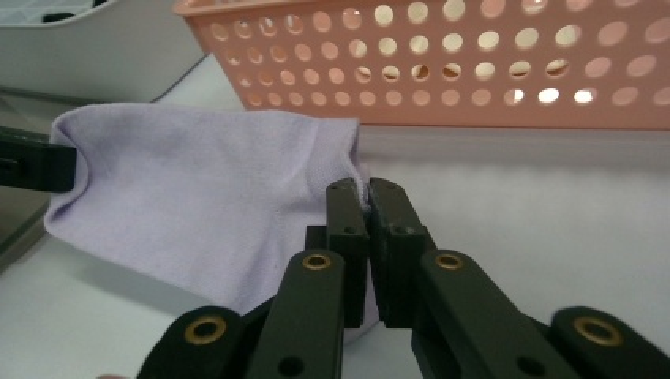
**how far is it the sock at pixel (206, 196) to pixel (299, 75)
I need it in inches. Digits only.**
3.4

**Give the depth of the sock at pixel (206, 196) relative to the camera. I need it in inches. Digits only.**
6.3

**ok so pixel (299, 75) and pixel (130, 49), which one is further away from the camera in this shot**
pixel (130, 49)

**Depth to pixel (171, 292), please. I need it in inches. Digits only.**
6.7

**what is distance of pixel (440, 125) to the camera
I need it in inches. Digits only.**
7.7

